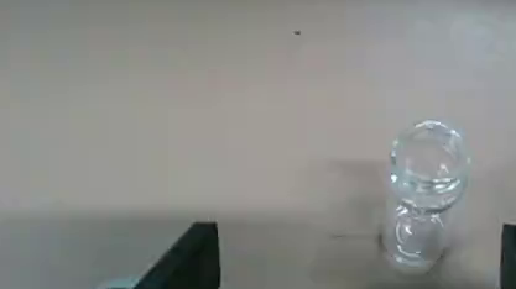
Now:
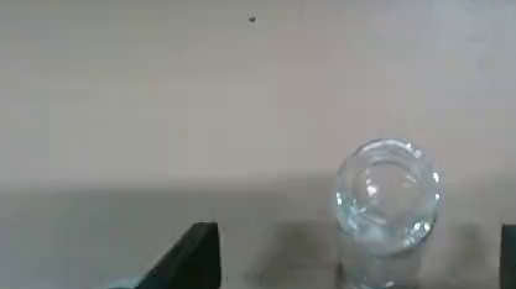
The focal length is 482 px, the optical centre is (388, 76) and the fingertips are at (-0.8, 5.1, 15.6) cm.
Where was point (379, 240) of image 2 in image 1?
[422, 196]
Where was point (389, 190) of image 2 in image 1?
[429, 158]
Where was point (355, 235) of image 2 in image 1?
[403, 192]
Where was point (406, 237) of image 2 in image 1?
[443, 196]
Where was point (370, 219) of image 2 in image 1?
[416, 177]
